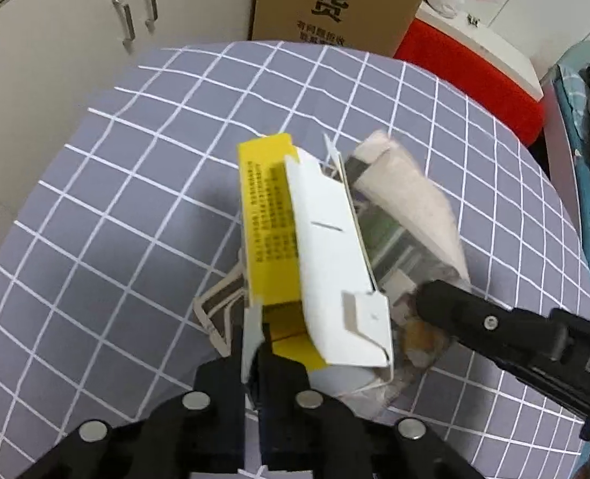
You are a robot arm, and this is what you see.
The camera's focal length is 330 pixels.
- Estimate, in the real 3D scene, the distance from the bag at (x=411, y=210) to the grey checked tablecloth at (x=115, y=237).
- Looks like 7 inches.
- Estimate, in the real 3D scene, the distance from point (x=321, y=107) to point (x=34, y=196).
- Looks like 9 inches.
- Estimate, in the real 3D scene, the distance from point (x=117, y=203) to point (x=101, y=29).
- Looks like 16 inches.
- Estimate, in the real 3D scene, the distance from point (x=316, y=232) to point (x=417, y=216).
- Looks like 3 inches.
- Depth to the grey checked tablecloth at (x=115, y=237), please.
- 7 inches from the camera.
